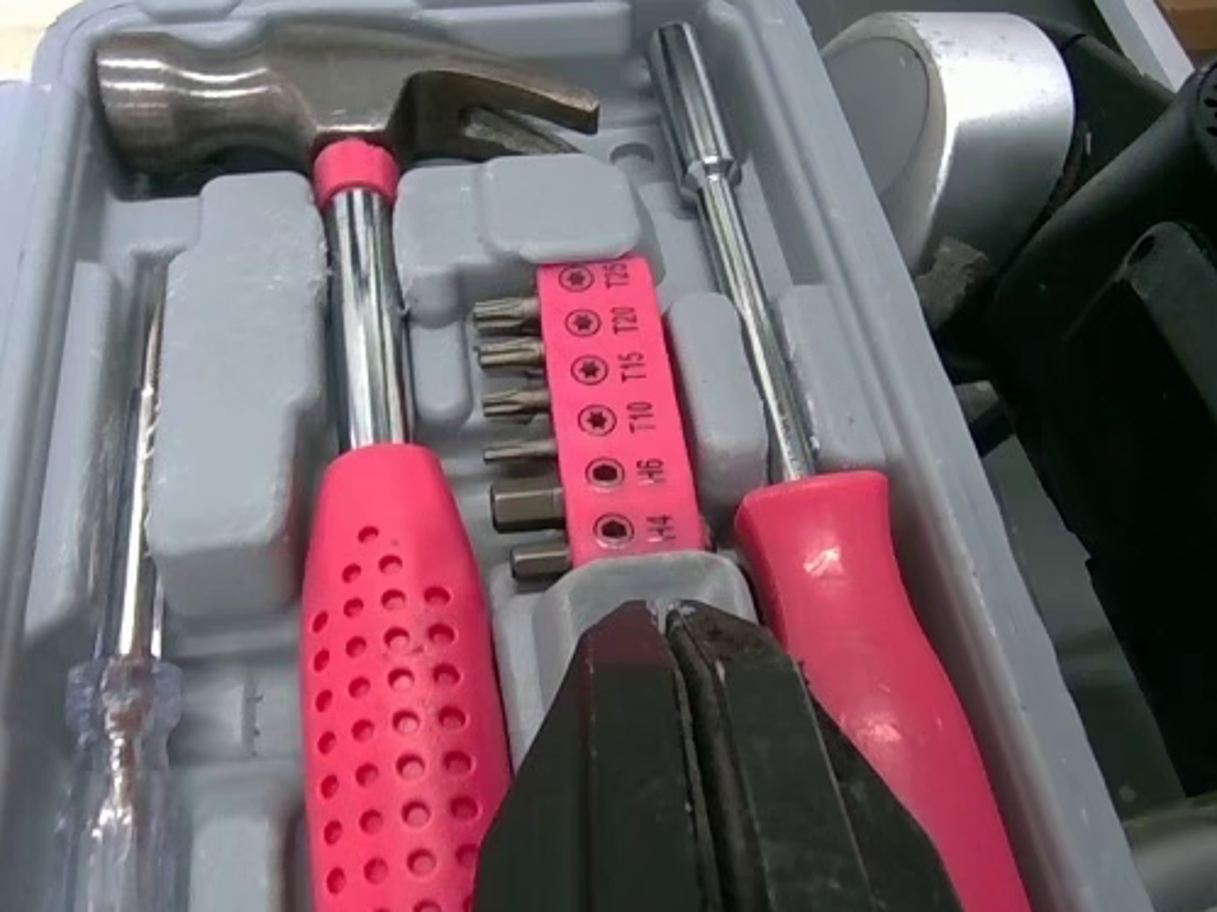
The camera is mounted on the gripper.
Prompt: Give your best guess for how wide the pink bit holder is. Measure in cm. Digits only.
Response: 1.5

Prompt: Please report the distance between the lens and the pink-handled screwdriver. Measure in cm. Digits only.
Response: 10.4

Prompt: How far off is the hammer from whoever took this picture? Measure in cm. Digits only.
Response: 14.0

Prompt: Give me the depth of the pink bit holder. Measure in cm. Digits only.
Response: 11.7

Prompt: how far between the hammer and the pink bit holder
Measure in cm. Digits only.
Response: 6.4

